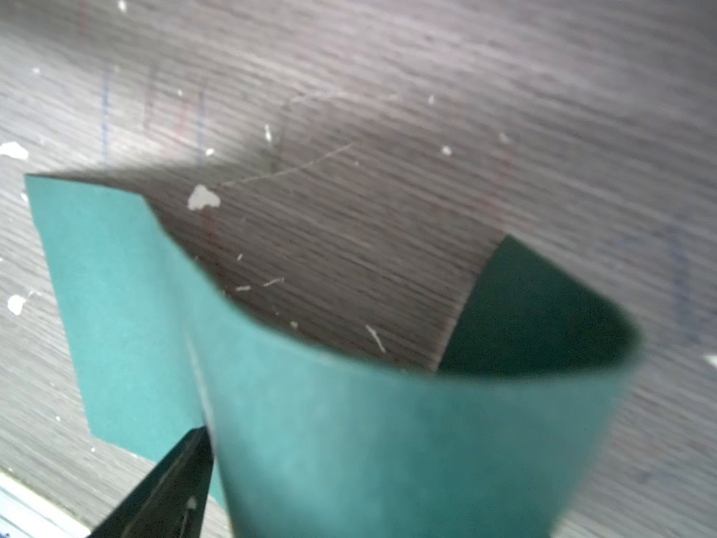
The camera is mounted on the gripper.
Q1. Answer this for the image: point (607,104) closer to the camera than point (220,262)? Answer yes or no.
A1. Yes

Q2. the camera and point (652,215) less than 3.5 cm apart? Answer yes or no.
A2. No

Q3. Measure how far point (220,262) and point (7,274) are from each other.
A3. Approximately 10.2 cm

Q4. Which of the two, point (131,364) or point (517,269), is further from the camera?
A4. Point (131,364)

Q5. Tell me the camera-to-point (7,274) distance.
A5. Approximately 10.7 cm

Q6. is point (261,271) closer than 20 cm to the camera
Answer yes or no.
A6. Yes

